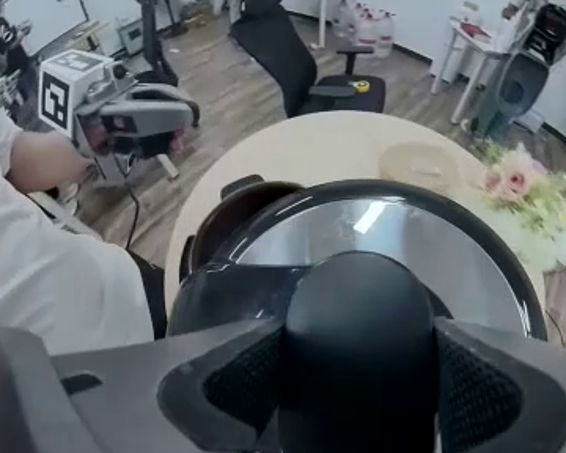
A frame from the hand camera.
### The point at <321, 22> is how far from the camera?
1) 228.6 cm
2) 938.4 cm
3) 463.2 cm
1) 228.6 cm

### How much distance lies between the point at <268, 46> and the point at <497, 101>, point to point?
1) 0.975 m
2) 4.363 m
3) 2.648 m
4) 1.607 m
4) 1.607 m

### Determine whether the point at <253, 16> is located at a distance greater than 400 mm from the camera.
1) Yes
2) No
1) Yes

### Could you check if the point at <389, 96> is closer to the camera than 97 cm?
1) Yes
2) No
2) No

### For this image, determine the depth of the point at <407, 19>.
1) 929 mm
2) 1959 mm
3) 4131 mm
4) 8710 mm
2) 1959 mm

